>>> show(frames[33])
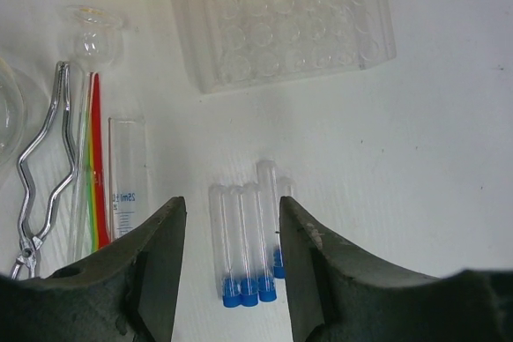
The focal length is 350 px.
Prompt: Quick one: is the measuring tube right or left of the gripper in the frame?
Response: left

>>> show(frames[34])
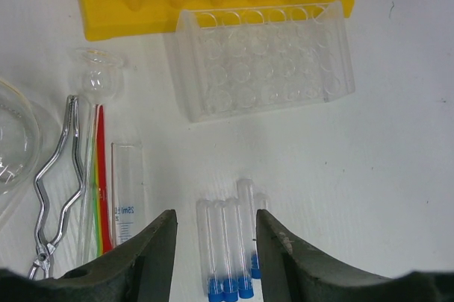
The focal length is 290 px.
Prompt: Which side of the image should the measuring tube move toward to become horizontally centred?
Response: right

